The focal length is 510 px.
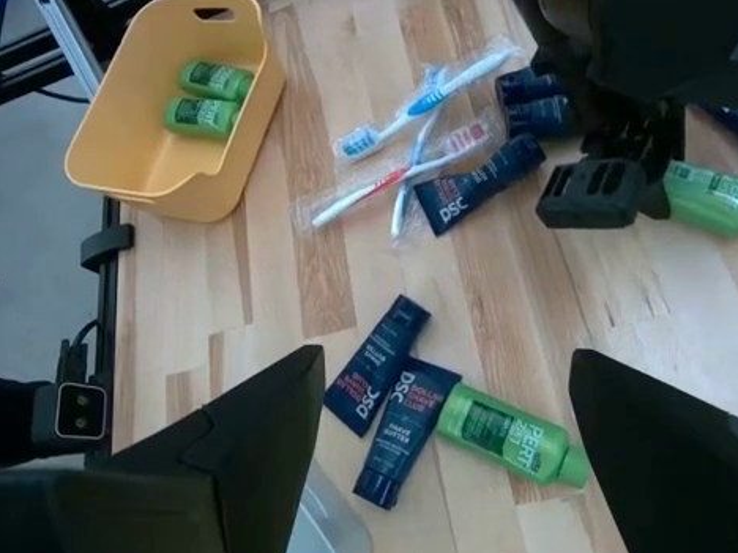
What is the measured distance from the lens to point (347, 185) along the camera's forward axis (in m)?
0.450

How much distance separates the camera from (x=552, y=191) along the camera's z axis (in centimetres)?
29.1

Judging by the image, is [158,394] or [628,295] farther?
[158,394]

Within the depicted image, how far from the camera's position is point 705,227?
1.091 ft

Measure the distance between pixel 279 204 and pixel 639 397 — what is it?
41.9cm

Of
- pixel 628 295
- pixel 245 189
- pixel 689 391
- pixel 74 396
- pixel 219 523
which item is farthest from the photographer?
pixel 245 189

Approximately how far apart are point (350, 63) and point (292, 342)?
0.904ft

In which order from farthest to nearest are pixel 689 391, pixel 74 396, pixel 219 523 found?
pixel 74 396, pixel 689 391, pixel 219 523

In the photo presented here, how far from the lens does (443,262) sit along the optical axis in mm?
397

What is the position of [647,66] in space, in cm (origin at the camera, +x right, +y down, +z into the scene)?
(10.6, -8.0, 18.8)

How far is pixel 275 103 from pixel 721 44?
393 millimetres

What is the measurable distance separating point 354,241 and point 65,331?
5.032ft

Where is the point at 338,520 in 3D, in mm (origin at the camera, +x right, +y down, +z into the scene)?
(-19, 152, 317)

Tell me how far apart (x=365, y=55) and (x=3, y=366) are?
1717 millimetres

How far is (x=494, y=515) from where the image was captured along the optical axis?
32.5 cm

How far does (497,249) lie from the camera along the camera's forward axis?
1.264ft

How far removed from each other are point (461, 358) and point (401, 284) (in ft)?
0.249

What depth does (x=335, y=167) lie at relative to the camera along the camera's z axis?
18.20 inches

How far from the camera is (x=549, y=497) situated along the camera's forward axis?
1.042ft

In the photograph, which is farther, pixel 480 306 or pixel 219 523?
pixel 480 306

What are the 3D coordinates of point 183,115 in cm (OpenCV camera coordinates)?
(-17.8, -15.5, 50.7)

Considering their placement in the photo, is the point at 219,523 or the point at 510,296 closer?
the point at 219,523

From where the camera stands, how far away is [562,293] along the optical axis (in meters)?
0.358
